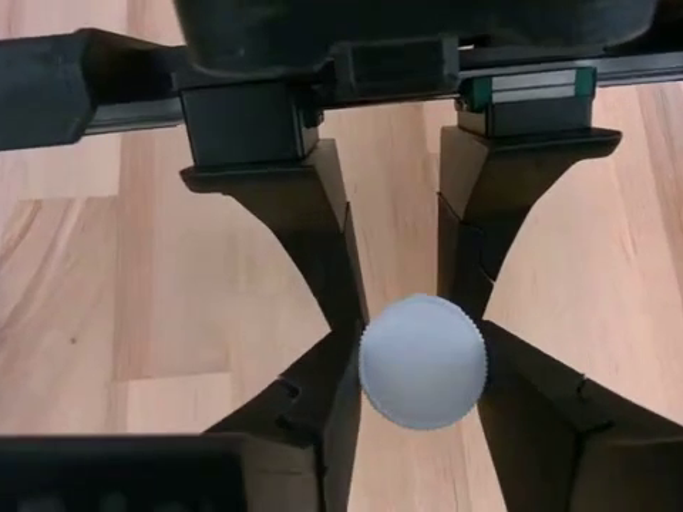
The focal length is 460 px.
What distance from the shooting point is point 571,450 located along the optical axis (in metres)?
0.060

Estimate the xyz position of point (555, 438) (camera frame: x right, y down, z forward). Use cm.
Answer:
(3.1, 2.7, 6.4)

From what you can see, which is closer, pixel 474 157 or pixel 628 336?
pixel 474 157

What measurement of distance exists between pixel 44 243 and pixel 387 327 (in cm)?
17.4

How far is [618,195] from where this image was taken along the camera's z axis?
0.698 ft

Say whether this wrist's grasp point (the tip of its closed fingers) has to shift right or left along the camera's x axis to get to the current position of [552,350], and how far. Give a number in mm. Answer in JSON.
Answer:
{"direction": "right", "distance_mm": 74}

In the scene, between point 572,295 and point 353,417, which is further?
point 572,295

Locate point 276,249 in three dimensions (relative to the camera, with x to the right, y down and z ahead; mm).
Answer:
(-28, -3, 205)

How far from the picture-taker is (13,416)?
7.36 inches

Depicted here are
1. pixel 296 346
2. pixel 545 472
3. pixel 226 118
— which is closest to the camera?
pixel 545 472

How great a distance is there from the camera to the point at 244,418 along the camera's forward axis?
0.202ft

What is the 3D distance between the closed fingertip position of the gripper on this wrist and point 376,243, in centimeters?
10.1

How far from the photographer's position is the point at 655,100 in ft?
0.742

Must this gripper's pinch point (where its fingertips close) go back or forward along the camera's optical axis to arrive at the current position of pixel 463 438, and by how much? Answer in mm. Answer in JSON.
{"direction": "forward", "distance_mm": 79}

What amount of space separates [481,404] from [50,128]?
109 mm

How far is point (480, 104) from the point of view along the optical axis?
0.105m

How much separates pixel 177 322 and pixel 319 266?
3.71 inches

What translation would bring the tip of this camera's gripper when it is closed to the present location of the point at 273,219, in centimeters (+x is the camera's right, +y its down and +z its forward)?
(-3.7, -2.8, 1.0)

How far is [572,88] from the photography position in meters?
0.100

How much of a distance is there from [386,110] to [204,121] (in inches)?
5.29

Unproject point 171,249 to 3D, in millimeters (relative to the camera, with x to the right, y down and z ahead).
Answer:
(-73, -3, 204)

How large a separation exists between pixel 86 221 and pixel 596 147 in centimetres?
19.9

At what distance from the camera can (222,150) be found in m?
0.108

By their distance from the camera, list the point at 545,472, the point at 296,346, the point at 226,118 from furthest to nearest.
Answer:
1. the point at 296,346
2. the point at 226,118
3. the point at 545,472

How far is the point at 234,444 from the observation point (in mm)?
35
